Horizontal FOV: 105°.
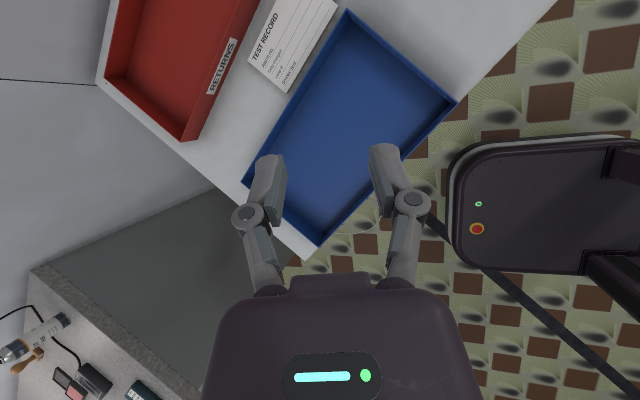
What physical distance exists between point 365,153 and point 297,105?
0.125m

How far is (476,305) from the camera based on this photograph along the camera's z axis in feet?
4.321

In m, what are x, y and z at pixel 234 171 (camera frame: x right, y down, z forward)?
(-0.156, -0.052, 0.452)

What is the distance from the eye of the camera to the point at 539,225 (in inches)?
33.77

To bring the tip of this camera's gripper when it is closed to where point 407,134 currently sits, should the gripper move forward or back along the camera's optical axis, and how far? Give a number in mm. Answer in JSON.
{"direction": "forward", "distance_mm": 225}

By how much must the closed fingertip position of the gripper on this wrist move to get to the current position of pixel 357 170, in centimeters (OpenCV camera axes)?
(5.4, -3.3, 26.3)

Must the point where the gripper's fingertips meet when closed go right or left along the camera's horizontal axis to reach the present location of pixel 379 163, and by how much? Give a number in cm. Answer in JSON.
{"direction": "right", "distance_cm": 2.3}

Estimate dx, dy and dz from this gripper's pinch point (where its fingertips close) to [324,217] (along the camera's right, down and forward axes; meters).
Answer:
(0.004, 0.043, 0.308)

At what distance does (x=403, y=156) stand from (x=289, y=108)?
0.569ft

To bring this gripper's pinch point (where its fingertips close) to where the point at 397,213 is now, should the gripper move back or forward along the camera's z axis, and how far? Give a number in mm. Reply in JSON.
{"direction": "back", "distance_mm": 26}

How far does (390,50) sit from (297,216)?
10.99 inches

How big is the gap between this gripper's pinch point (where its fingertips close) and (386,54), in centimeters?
27.8

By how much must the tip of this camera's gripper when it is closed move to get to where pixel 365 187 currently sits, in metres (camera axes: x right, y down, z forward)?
(0.068, -0.007, 0.268)

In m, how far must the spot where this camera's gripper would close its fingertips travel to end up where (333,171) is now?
0.277

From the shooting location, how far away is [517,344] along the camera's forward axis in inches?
52.19

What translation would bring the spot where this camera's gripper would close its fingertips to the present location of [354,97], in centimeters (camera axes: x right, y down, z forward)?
(4.5, -13.1, 22.8)

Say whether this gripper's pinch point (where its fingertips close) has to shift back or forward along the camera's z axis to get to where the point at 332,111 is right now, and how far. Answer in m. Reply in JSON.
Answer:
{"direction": "forward", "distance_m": 0.243}

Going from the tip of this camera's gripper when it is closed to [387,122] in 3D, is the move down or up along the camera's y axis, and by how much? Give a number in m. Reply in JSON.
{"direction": "up", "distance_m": 0.095}

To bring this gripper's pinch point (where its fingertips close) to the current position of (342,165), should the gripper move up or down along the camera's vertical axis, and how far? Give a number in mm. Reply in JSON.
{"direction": "up", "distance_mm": 41}

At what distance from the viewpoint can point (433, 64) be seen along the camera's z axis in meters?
0.311
